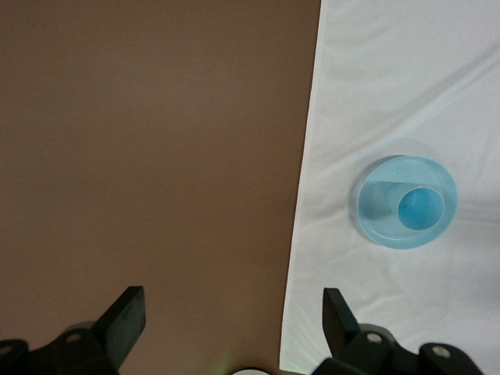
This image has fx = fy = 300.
If this photo were rotated 180 degrees, which side would the blue plate at (383, 226) be on, right or left?

left

Is a rightward sweep from the image centre the one that risks meeting the cup at (417, 205)?

yes

If the two vertical halves of the frame changed places, would the cup at (417, 205) be found to the right of the centre line?

no

